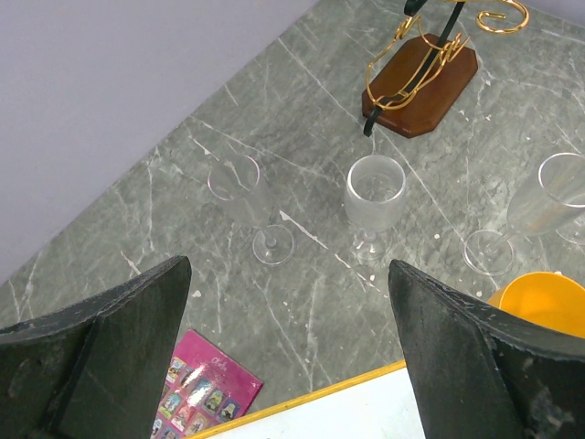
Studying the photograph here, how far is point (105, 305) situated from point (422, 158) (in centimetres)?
55.4

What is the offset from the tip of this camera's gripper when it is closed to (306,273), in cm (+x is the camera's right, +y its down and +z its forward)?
(2.1, 5.7, 37.5)

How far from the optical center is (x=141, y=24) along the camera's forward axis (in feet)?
1.676

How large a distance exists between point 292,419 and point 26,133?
50.1cm

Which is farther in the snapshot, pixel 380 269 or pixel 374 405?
pixel 380 269

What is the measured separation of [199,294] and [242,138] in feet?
0.921

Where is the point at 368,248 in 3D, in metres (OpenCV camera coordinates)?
(0.113, 0.039, 0.525)

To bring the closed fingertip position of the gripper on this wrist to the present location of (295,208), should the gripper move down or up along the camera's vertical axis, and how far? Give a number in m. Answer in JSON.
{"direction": "up", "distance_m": 0.041}

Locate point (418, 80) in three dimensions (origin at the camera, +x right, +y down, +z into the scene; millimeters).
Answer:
(211, -234, 592)

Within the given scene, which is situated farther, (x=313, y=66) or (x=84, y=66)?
(x=313, y=66)

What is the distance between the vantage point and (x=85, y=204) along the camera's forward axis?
62.5cm

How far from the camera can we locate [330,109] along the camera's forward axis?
24.92 inches

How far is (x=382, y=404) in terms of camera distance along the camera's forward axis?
1.112 feet

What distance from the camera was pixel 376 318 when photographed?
19.13 inches

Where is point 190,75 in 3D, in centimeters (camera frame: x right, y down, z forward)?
(-17.8, -25.7, 62.7)

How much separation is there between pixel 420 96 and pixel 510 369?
23.74 inches

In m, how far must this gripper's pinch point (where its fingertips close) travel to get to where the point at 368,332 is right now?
0.370

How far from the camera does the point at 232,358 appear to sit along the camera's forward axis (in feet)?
1.620

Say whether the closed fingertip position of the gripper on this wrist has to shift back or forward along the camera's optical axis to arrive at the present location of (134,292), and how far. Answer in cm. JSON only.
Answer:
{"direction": "back", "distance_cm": 4.7}

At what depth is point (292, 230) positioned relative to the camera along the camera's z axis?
0.555 meters

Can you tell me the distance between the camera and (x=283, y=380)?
473 millimetres

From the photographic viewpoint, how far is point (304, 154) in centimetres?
60.4

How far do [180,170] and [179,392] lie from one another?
35.7 cm

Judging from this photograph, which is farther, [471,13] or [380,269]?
[471,13]

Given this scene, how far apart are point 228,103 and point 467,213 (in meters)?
0.456

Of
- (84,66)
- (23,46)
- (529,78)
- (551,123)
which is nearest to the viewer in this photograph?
(23,46)

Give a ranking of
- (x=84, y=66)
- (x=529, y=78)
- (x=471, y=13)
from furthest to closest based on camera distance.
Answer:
(x=471, y=13), (x=529, y=78), (x=84, y=66)
